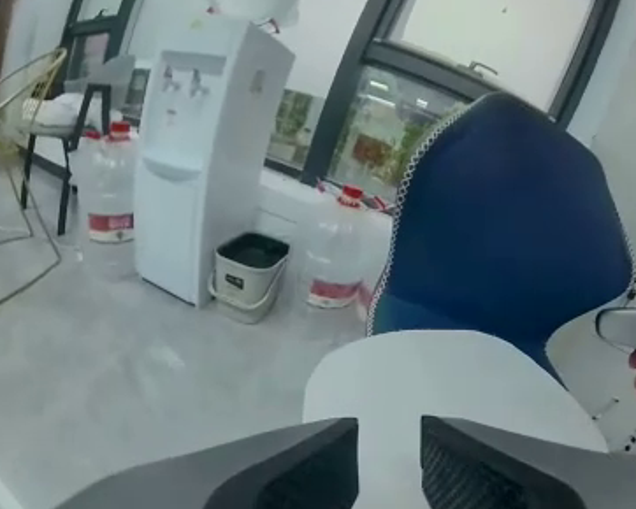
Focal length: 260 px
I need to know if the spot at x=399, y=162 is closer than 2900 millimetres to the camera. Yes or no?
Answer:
yes
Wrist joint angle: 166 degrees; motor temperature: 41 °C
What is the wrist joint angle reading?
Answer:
166 degrees
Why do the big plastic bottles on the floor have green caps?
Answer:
The caps on the bottles are red, not green.
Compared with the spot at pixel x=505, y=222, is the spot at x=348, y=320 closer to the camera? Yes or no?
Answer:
no
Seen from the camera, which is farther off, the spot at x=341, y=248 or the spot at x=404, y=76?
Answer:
spot at x=404, y=76
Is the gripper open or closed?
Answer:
It is open.
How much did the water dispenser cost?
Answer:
Can't tell from the photo.
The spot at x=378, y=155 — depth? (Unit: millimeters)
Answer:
1246
